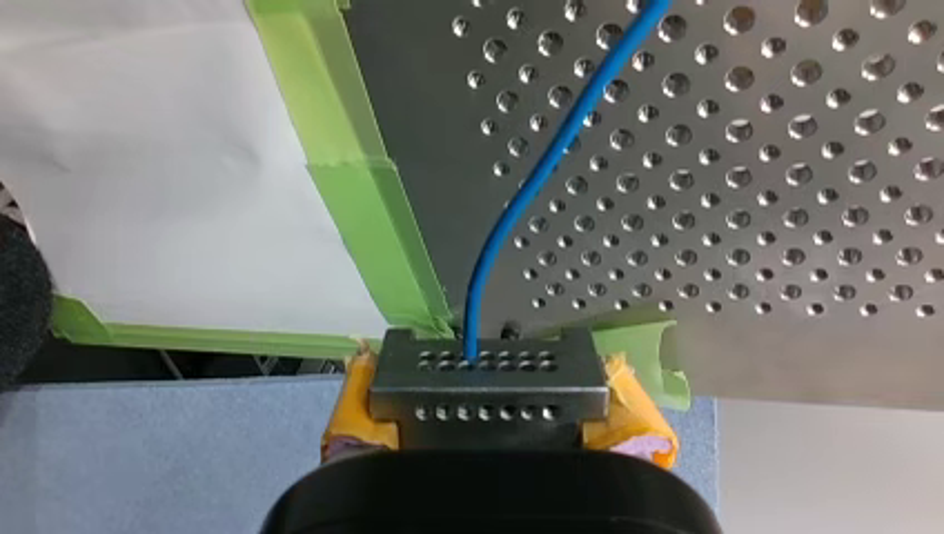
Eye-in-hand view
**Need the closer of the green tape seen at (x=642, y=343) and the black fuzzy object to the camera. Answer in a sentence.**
The closer one is the green tape.

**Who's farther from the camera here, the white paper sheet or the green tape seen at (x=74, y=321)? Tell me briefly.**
The green tape, by depth.

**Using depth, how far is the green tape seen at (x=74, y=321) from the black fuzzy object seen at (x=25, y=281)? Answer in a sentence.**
It's about 58 mm.

